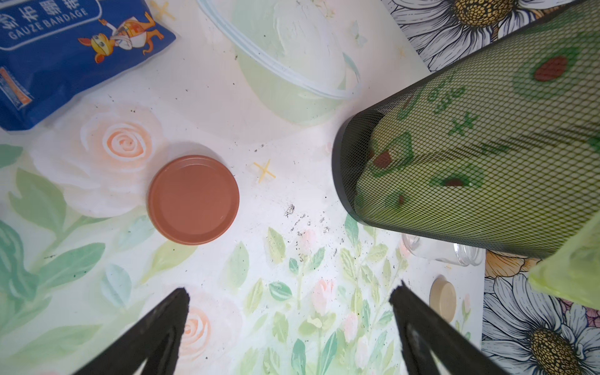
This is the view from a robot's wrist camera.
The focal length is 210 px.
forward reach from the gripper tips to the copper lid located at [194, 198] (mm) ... 107
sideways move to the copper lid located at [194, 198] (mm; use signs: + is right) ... -93
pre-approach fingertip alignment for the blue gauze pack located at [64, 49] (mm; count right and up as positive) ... -160, 99
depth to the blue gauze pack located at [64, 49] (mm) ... 146
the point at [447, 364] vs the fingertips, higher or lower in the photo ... lower
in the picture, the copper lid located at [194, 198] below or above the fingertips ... above
